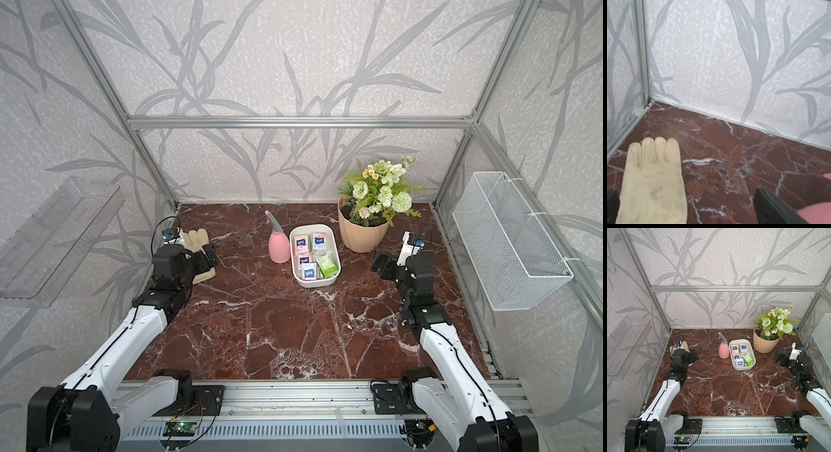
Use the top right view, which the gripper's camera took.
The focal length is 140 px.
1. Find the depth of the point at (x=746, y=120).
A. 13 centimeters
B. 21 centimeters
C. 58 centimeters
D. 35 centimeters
C. 58 centimeters
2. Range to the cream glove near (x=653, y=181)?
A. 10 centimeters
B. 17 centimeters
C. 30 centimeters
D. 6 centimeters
C. 30 centimeters
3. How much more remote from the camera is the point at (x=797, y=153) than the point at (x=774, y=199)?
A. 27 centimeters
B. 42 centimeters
B. 42 centimeters
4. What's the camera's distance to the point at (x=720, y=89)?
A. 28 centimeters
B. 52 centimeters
B. 52 centimeters
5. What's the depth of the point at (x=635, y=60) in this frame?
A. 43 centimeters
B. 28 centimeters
A. 43 centimeters
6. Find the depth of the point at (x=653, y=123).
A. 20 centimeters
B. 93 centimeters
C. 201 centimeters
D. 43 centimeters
D. 43 centimeters
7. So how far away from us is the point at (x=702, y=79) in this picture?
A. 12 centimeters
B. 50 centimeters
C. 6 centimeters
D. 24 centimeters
B. 50 centimeters
